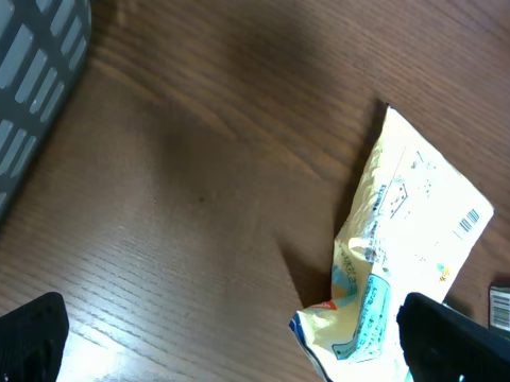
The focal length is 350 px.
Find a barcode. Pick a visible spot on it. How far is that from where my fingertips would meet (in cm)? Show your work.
Where the fingertips would meet: pixel (226, 313), depth ≈ 9.5 cm
Barcode: pixel (499, 298), depth ≈ 30.0 cm
Forward = object depth - fingertip depth = 30.0 - 9.5 = 20.5 cm
Right of the fingertips ≈ 23.8 cm
Down from the fingertips ≈ 6.1 cm
Straight-line distance = √(forward² + right² + down²) = √(20.5² + 23.8² + 6.1²) = 32.0 cm
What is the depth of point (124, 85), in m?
0.26
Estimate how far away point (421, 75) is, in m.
0.31
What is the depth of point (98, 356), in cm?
24.6
